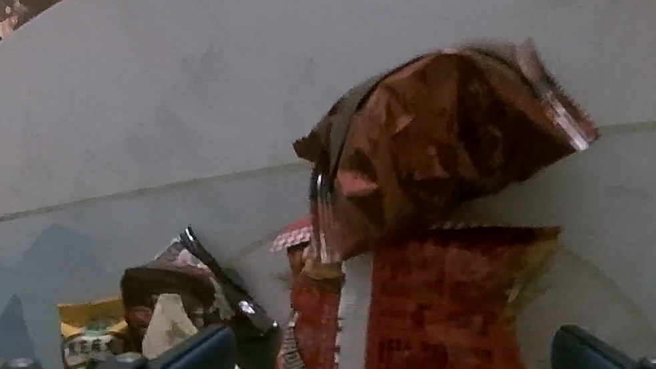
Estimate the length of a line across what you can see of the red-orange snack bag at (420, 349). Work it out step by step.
Actual span ≈ 7.6 cm
Opposite edges: (283, 345), (519, 352)
Apparent span = sqrt((519 - 283)^2 + (352 - 345)^2) = 236 px
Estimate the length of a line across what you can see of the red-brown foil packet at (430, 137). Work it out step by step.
Actual span ≈ 4.5 cm
Opposite edges: (398, 68), (461, 202)
Apparent span = sqrt((461 - 398)^2 + (202 - 68)^2) = 148 px
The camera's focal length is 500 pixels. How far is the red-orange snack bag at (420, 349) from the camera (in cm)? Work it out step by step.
Depth = focal length * actual span / apparent span = 500 * 7.6 / 236 = 16.1 cm
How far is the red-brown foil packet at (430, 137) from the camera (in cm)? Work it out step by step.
Depth = focal length * actual span / apparent span = 500 * 4.5 / 148 = 15.2 cm
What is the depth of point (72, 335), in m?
0.19
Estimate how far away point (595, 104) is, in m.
0.19
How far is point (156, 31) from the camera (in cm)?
25.9
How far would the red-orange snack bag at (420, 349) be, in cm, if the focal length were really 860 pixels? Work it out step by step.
Depth = focal length * actual span / apparent span = 860 * 7.6 / 236 = 27.7 cm
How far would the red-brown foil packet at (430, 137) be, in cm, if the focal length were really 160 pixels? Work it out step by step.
Depth = focal length * actual span / apparent span = 160 * 4.5 / 148 = 4.9 cm
